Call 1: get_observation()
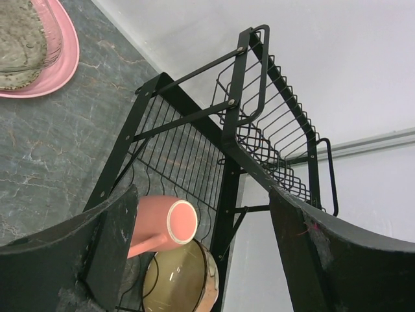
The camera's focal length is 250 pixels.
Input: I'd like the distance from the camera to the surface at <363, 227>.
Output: 20.9 inches.
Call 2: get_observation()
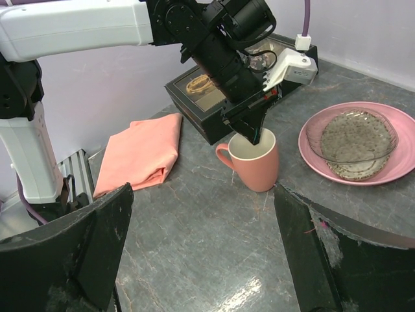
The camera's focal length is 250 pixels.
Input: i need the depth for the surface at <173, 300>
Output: 16.4 inches.
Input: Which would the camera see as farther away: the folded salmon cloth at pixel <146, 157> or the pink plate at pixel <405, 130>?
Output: The folded salmon cloth.
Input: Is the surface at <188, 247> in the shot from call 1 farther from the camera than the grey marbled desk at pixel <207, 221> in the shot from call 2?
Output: No.
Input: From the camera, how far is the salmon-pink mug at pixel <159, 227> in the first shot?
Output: 12.6 inches.
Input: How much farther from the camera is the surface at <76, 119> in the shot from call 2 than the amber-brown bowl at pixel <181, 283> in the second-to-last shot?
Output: 15.0 inches.
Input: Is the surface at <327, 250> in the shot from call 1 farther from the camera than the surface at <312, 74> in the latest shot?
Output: No.
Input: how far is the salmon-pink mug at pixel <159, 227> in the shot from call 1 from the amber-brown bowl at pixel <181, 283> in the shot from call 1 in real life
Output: 5.2 inches.
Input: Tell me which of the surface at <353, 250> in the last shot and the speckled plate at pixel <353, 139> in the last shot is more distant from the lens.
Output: The speckled plate at pixel <353, 139> in the last shot.
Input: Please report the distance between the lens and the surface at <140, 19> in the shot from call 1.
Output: 19.5 inches.
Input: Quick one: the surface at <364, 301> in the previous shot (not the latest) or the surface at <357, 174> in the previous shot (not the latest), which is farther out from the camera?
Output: The surface at <357, 174> in the previous shot (not the latest).
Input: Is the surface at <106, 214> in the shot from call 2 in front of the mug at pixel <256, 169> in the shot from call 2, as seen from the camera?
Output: Yes.
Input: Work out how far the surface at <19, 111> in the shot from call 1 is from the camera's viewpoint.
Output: 13.0 inches.
